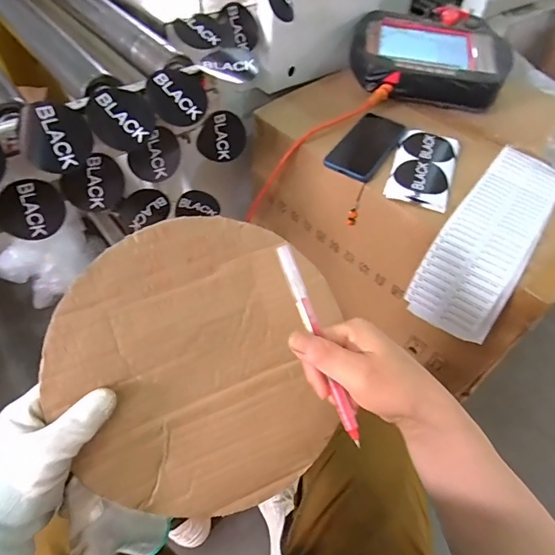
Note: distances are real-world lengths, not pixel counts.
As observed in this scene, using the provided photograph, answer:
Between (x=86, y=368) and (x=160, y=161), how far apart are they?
0.364 m

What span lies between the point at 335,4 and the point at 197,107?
37.3cm

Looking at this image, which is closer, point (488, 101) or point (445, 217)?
point (445, 217)

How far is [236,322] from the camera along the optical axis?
34.9 centimetres

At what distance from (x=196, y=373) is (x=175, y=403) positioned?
0.092 feet

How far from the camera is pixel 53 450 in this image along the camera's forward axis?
0.279m

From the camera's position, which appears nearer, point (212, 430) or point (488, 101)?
point (212, 430)

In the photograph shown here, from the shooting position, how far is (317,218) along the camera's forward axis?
74.1 cm

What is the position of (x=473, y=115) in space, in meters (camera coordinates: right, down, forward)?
(0.355, -0.294, 0.756)

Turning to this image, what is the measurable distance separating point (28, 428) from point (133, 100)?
0.381 metres

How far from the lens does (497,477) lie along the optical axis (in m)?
0.311

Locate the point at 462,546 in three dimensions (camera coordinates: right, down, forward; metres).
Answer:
(0.147, 0.214, 0.331)

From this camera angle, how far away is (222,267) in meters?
0.346

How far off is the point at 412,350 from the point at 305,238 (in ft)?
0.916

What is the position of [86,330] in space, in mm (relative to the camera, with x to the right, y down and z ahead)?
(-140, 39, 306)

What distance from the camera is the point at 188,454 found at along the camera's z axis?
33.9 cm

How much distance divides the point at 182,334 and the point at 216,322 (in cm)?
2.8

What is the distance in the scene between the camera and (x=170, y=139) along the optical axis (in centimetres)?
57.7

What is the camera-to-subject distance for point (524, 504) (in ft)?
1.043

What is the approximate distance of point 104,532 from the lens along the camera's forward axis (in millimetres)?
347

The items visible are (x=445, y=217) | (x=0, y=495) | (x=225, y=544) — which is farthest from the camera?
(x=225, y=544)

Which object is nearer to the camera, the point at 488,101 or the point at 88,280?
the point at 88,280

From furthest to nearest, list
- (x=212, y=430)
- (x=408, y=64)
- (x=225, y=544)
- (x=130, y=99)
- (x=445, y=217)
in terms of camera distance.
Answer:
(x=225, y=544)
(x=408, y=64)
(x=445, y=217)
(x=130, y=99)
(x=212, y=430)
